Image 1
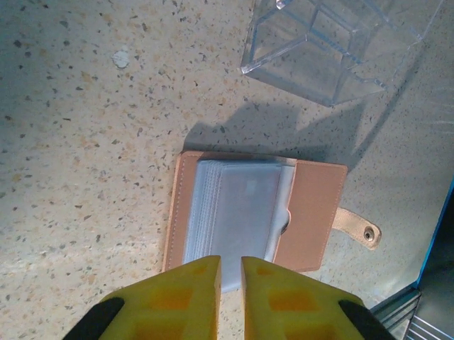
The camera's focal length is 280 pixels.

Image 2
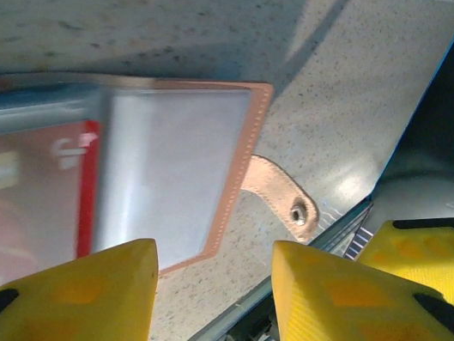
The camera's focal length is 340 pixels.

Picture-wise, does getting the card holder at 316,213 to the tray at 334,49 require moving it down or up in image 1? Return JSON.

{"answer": "up"}

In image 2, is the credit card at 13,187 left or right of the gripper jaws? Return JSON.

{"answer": "left"}

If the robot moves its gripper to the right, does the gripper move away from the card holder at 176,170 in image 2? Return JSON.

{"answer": true}

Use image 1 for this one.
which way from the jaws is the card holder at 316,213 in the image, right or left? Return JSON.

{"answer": "right"}

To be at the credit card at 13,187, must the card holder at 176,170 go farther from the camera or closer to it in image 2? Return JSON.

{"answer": "closer"}

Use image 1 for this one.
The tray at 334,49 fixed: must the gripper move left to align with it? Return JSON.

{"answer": false}

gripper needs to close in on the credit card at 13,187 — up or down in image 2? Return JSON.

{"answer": "up"}

